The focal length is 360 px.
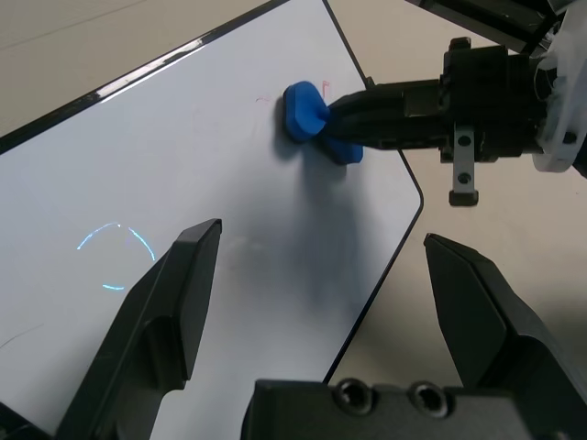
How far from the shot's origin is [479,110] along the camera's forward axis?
195mm

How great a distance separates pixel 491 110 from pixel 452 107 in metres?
0.019

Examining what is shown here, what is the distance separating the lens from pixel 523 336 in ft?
0.251

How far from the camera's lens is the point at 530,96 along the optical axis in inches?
7.32

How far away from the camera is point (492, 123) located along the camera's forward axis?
0.195 meters

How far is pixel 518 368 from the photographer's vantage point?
81 mm

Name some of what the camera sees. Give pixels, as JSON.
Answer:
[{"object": "eraser", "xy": [308, 114]}, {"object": "whiteboard", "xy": [229, 165]}]

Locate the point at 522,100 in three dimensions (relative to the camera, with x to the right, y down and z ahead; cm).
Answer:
(11.9, -6.3, 18.7)

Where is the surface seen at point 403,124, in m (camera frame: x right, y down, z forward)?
(0.066, -0.059, 0.219)

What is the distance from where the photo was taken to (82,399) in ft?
0.199

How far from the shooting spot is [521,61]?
189 millimetres

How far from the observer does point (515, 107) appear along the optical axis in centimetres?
18.8

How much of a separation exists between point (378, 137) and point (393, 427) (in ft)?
0.657
